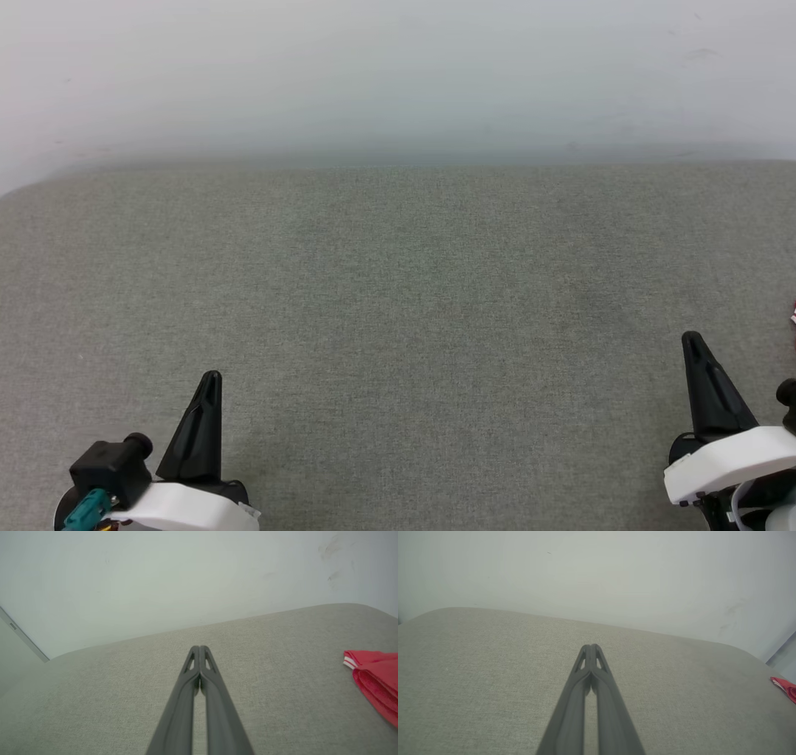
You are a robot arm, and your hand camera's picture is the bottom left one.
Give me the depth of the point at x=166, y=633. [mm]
Estimated at 468mm.

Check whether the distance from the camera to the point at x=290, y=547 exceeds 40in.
No

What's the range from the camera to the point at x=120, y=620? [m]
About 0.669m.

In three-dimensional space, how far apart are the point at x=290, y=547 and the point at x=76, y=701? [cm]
About 69.0cm, straight-line.

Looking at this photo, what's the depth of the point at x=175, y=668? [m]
The camera is 0.302m from the point at x=175, y=668.

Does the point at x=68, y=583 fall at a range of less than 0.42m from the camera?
No

